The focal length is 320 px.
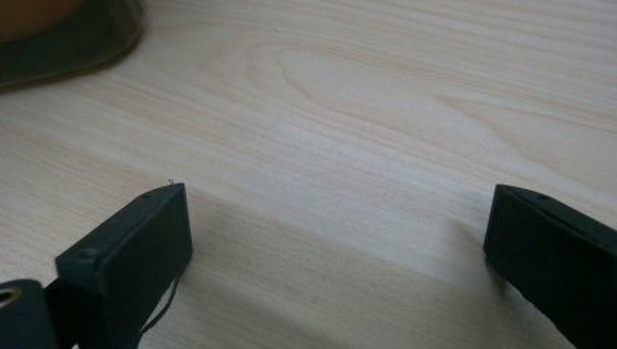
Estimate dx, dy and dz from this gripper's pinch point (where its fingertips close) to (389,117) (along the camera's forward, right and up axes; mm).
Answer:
(10, 23, 29)

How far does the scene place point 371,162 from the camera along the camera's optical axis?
0.371 ft

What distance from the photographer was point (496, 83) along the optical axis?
13.0 centimetres

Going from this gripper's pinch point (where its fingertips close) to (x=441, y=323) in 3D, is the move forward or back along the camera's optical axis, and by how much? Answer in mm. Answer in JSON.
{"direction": "back", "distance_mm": 24}

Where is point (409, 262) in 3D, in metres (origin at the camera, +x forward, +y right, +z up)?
(0.097, 0.031, -0.027)

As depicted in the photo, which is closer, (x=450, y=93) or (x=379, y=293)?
(x=379, y=293)

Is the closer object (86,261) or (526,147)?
(86,261)

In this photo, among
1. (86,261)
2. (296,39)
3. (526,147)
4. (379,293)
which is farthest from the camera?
(296,39)

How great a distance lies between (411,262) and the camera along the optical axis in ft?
0.317

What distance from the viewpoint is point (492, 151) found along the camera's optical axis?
115 mm

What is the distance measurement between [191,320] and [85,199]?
0.057m

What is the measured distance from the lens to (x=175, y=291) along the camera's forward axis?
93mm

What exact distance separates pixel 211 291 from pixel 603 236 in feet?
0.309

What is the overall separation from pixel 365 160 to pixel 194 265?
0.067m

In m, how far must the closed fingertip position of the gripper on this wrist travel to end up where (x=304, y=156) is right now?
0.016

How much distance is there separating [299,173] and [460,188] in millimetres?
56

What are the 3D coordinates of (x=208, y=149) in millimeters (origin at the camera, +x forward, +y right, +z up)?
(116, -36, 9)

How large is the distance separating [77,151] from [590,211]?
0.591ft

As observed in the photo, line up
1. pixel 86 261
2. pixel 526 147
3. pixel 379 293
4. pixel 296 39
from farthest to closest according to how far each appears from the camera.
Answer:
pixel 296 39
pixel 526 147
pixel 379 293
pixel 86 261

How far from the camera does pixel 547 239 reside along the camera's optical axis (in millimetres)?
67

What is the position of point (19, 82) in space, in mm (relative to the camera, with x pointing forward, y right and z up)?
(132, -121, 39)

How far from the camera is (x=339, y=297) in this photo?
0.092 meters

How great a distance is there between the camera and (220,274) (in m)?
0.096

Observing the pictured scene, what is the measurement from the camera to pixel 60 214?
0.345 feet

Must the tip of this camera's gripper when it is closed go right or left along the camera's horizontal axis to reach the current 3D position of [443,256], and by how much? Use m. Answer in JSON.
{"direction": "right", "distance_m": 0.033}

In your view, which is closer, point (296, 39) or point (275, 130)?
point (275, 130)

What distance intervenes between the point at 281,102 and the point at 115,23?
8.9 centimetres
